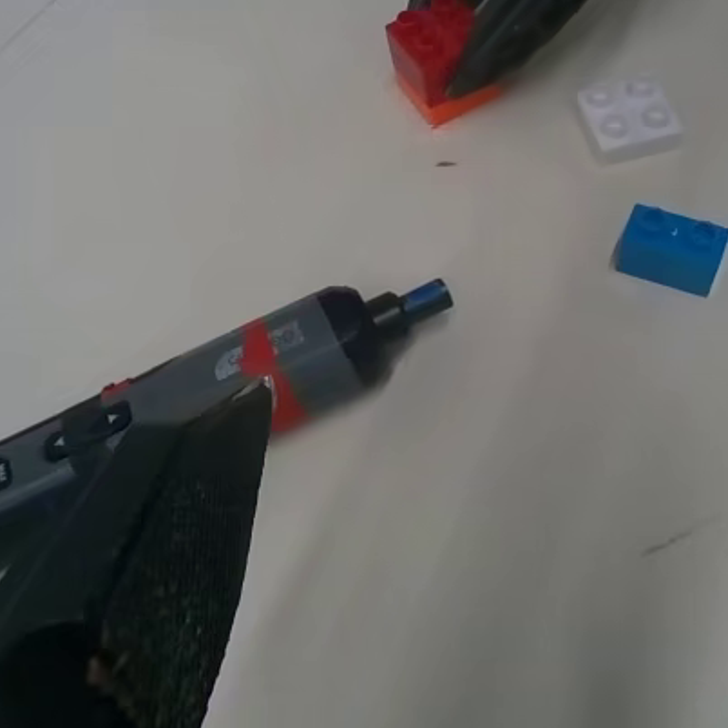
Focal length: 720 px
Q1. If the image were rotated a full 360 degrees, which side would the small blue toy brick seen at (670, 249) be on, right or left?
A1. Right.

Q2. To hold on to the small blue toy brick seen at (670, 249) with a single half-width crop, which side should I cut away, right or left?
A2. Left.

